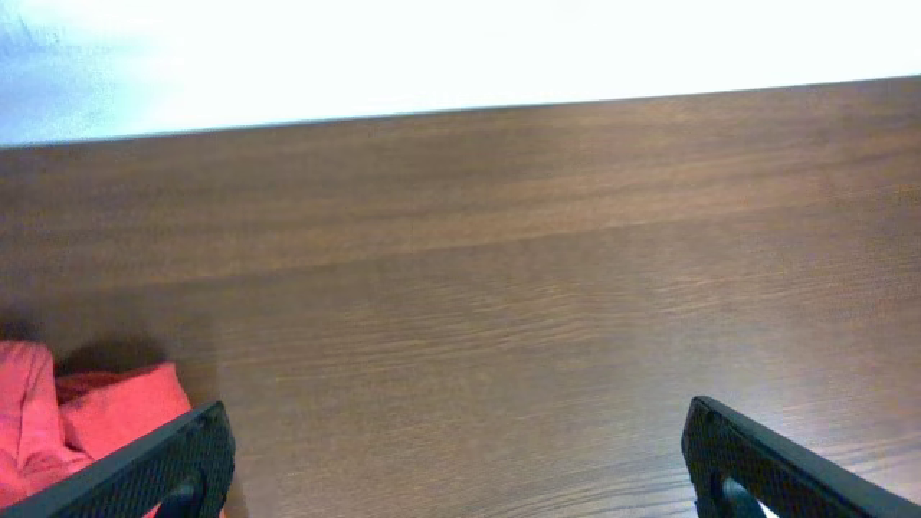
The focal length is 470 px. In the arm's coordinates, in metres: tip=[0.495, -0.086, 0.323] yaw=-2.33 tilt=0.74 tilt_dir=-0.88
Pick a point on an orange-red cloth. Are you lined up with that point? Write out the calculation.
Orange-red cloth: pixel (68, 422)
Where the gripper would land if lowered vertically: (416, 400)
Offset right in the image ≈ -0.252 m
Offset up in the image ≈ -0.018 m
Image right, in the arm's axes = (cos(yaw), sin(yaw)) = (cos(-2.33), sin(-2.33)) = (-0.688, -0.725)
Image up, in the arm's axes = (-sin(yaw), cos(yaw)) = (0.725, -0.688)
Move = offset right × image right + offset up × image up = -0.252 × (-0.688, -0.725) + (-0.018) × (0.725, -0.688) = (0.160, 0.195) m
New position = tip + move = (0.495, -0.086) + (0.160, 0.195) = (0.655, 0.109) m
Distance to move = √(0.160² + 0.195²) = 0.252 m
Lined up (within 0.02 m)? 0.252 ≥ 0.02, so no
